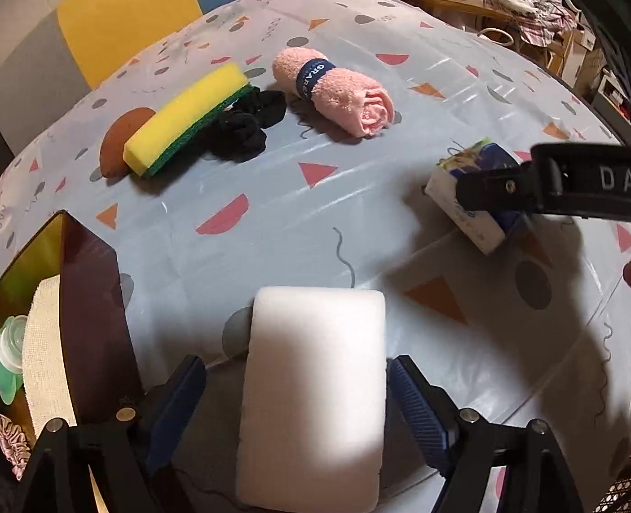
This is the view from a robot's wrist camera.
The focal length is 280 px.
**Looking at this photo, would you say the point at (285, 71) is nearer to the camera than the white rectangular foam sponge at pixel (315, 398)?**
no

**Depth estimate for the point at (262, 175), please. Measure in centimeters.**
approximately 18.1 centimetres

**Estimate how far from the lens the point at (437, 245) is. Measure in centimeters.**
approximately 14.6 centimetres

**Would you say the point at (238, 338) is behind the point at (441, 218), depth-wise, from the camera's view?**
no

